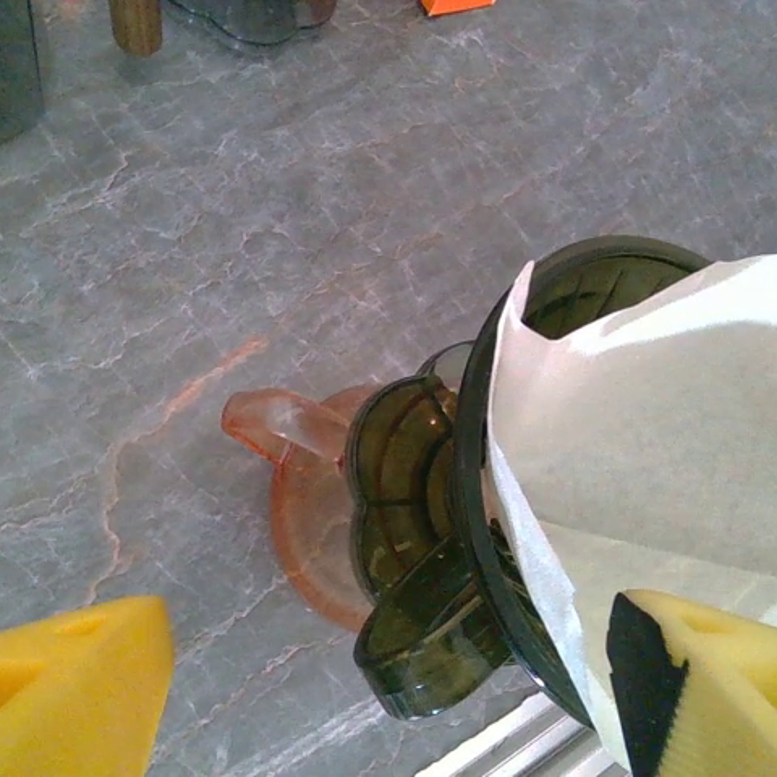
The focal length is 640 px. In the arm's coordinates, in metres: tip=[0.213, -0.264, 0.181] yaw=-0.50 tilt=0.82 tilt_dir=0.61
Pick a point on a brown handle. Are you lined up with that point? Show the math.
Brown handle: at (141, 41)
Where the gripper would land, going straight down: (201, 588)
Gap right in the picture ≈ -0.043 m
Gap up in the picture ≈ 0.215 m
Picture right, in the arm's axes = (cos(yaw), sin(yaw)) = (cos(-0.50), sin(-0.50)) = (0.878, -0.479)
Picture up, in the arm's axes = (-sin(yaw), cos(yaw)) = (0.479, 0.878)
Move = gap right · picture right + gap up · picture up = -0.043 · (0.878, -0.479) + 0.215 · (0.479, 0.878) = (0.065, 0.209) m
New position = tip + move = (0.213, -0.264) + (0.065, 0.209) = (0.278, -0.055) m
Length of the move = √(0.065² + 0.209²) = 0.219 m
Lined up (within 0.02 m)? 0.219 ≥ 0.02, so no
